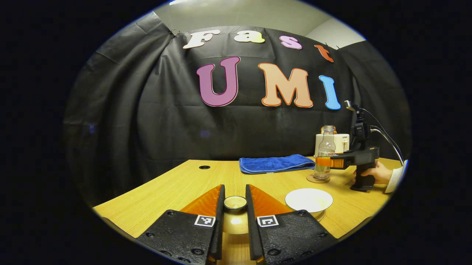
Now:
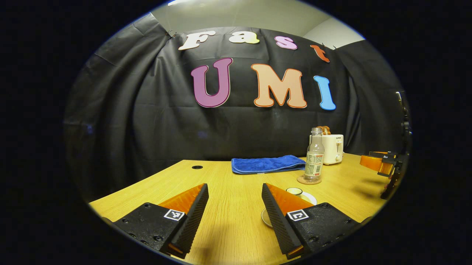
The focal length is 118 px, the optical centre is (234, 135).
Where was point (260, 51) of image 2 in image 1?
[265, 51]
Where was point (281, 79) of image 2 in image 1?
[287, 79]
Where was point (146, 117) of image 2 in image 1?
[151, 116]
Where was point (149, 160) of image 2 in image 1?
[154, 160]
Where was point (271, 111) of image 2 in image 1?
[279, 110]
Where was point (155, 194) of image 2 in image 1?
[164, 196]
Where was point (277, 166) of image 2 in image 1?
[286, 166]
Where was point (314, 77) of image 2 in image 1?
[319, 77]
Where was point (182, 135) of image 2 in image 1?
[188, 135]
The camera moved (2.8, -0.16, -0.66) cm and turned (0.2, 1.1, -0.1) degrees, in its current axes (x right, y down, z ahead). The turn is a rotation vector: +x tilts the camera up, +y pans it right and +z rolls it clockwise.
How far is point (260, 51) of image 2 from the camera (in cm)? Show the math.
Match in image 1: (265, 51)
Lens distortion: too large to triangulate
Estimated depth ≈ 57.8 cm
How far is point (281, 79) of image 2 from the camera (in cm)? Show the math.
Match in image 1: (287, 79)
Lens distortion: too large to triangulate
Estimated depth ≈ 57.6 cm
